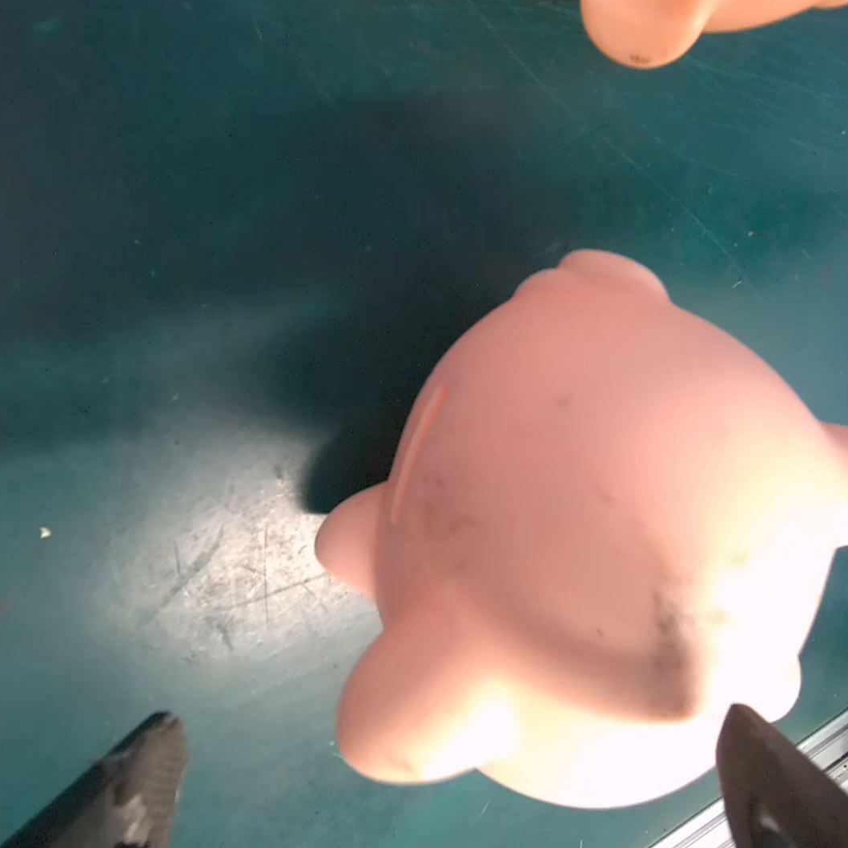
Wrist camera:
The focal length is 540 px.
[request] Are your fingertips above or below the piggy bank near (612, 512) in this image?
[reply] below
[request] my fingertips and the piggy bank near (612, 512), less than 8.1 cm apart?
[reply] yes
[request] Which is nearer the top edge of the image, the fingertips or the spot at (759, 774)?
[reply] the fingertips
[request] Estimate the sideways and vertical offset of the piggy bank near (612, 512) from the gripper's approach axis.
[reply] right: 2.8 cm, up: 3.0 cm
